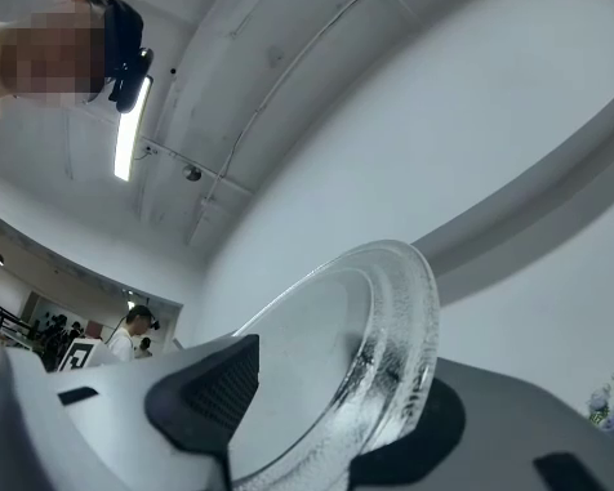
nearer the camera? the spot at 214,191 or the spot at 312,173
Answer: The spot at 312,173.
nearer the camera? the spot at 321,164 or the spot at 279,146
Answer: The spot at 321,164.
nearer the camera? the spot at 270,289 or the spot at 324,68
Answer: The spot at 270,289.
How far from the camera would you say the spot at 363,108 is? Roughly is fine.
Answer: 1.1 metres.
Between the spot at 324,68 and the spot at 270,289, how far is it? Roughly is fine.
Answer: 1.8 metres.
